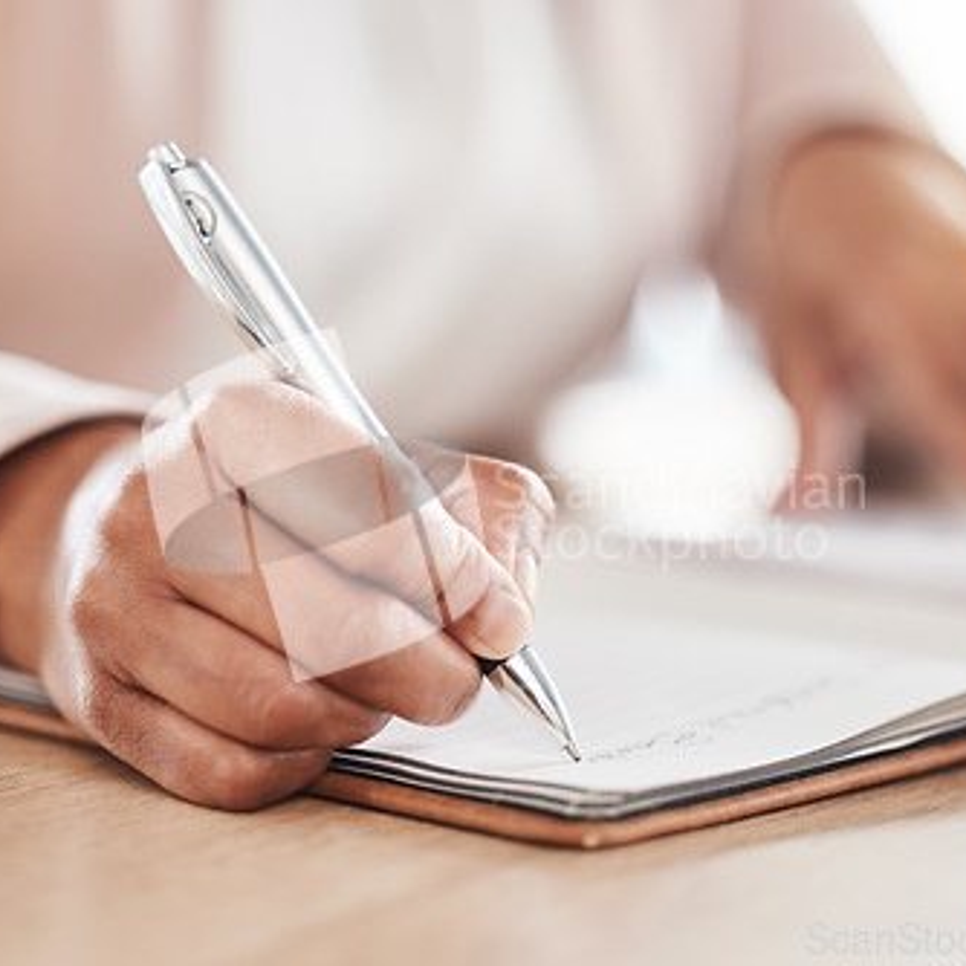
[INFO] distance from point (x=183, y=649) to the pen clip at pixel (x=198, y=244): 7 cm.
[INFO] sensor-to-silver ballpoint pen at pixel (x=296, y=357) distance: 34 cm.
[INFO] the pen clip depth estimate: 34 cm.
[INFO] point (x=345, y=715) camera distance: 33 cm.
